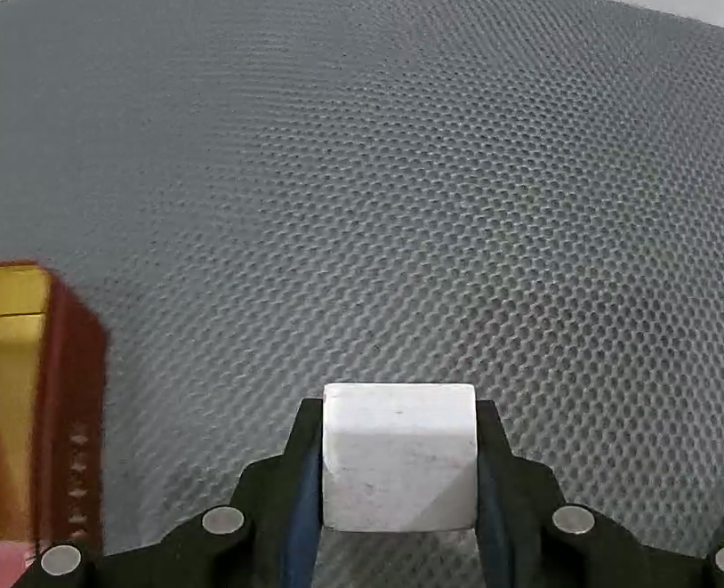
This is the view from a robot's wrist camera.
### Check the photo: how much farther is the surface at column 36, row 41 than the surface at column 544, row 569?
Around 0.204 m.

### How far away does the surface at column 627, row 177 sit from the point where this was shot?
Around 0.209 m.

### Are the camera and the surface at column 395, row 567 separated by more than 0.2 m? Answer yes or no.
No.

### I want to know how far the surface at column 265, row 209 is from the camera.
Around 0.210 m.

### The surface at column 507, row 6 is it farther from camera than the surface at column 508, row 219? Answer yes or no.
Yes.

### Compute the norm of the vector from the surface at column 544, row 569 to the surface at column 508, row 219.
Around 0.152 m.

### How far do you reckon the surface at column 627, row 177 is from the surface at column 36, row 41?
Around 0.342 m.

